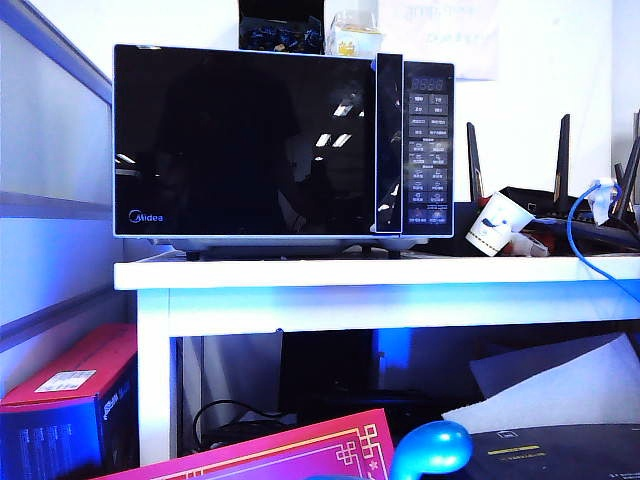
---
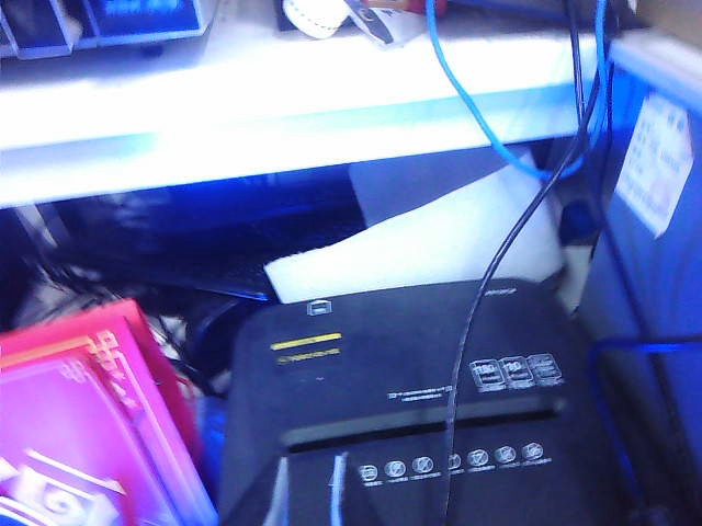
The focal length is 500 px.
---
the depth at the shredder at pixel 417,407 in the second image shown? Looking through the camera, the shredder at pixel 417,407 in the second image shown is about 42 centimetres away.
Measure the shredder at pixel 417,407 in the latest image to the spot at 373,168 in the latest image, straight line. The distance from the shredder at pixel 417,407 in the latest image to the spot at 373,168 in the latest image is 36 centimetres.
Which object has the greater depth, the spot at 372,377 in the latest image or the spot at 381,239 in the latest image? Of the spot at 372,377 in the latest image and the spot at 381,239 in the latest image, the one sitting further away is the spot at 381,239 in the latest image.
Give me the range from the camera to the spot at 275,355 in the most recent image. From the lens, the spot at 275,355 in the most recent image is about 47 centimetres away.
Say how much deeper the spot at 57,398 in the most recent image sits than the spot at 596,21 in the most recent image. The spot at 57,398 in the most recent image is farther from the camera than the spot at 596,21 in the most recent image by 8 centimetres.
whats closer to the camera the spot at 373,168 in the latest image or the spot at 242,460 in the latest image For the spot at 373,168 in the latest image versus the spot at 242,460 in the latest image, closer to the camera is the spot at 242,460 in the latest image.
